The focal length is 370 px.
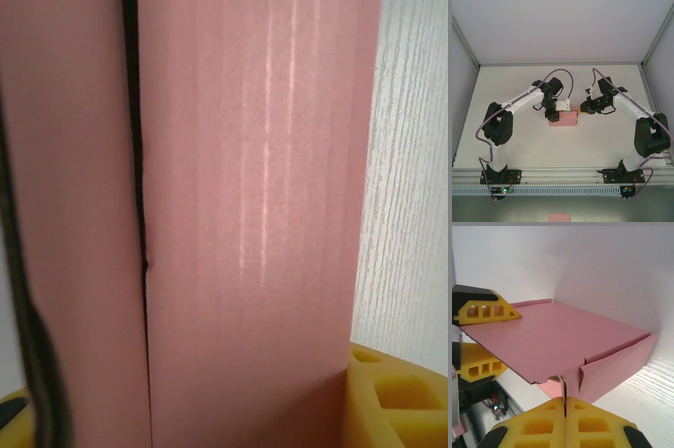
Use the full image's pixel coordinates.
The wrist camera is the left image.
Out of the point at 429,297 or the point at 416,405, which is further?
the point at 429,297

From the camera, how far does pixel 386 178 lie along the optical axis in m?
0.172

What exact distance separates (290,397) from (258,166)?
0.145ft

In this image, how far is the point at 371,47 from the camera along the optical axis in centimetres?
6.0

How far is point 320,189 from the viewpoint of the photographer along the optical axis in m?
0.064

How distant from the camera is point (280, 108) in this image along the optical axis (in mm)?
61

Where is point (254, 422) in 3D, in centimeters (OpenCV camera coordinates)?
(0.6, 3.8, 6.9)

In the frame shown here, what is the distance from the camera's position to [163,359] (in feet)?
0.214

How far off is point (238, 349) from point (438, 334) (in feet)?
0.543

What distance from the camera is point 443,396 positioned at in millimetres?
62

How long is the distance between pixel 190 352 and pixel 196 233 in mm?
21

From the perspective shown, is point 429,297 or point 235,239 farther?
point 429,297

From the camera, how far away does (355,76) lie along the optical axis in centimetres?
6.0

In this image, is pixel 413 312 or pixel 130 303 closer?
pixel 130 303

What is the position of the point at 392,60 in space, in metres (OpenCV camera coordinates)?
(0.079, -0.076, 0.165)

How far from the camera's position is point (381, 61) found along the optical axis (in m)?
0.165

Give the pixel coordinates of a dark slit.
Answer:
(138, 178)

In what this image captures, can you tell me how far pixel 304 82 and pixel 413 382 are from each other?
0.191 feet
